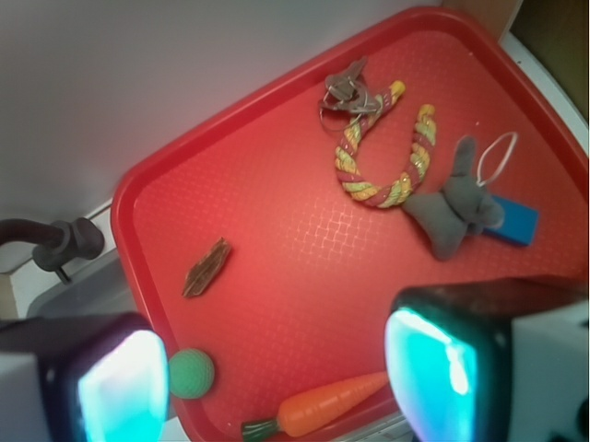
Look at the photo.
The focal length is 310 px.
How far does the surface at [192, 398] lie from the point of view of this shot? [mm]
241 millimeters
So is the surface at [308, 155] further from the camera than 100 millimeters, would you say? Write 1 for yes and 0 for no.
1
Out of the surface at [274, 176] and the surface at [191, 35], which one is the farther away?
The surface at [274, 176]
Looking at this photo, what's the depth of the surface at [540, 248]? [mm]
226 millimeters
